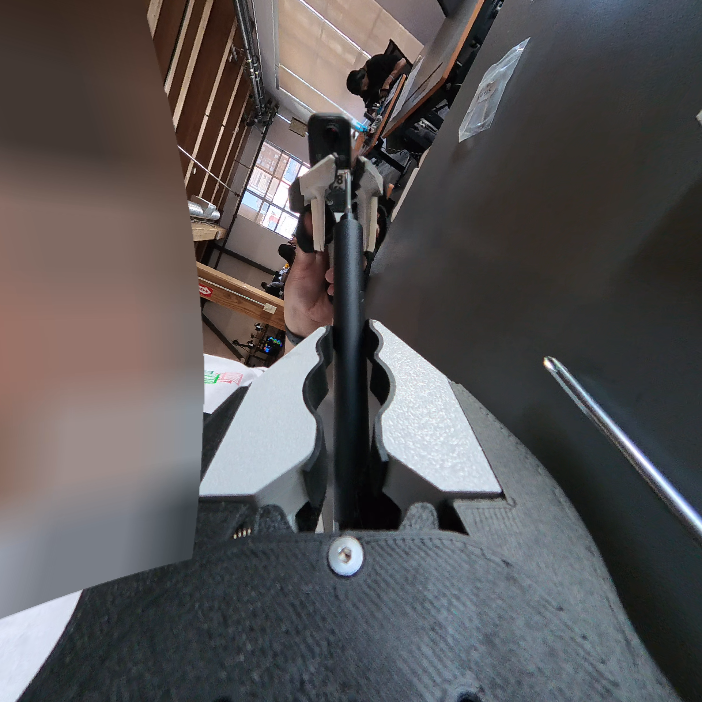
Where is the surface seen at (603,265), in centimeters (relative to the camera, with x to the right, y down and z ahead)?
(8.6, -2.9, 10.1)

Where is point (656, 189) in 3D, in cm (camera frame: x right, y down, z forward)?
(9.8, -5.2, 9.4)

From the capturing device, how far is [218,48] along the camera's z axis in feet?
14.353

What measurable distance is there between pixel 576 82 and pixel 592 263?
0.364 ft

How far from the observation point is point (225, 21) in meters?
4.288

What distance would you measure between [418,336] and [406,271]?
0.076 metres

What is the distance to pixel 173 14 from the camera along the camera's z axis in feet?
10.728

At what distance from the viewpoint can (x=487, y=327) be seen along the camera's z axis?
13.7cm

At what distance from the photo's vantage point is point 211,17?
418.7 cm

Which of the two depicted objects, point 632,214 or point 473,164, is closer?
point 632,214

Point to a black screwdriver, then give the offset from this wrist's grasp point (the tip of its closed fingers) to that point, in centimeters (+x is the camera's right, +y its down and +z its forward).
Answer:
[349, 380], offset (0.1, 2.7, -1.6)

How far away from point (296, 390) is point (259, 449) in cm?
2.3

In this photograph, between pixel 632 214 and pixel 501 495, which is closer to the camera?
pixel 501 495

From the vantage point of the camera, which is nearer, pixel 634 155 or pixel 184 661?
pixel 184 661

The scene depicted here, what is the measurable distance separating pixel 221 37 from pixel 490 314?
654.0 cm

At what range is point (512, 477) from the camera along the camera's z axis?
0.219ft

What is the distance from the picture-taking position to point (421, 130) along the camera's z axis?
3110 millimetres

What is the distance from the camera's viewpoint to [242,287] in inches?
124.28
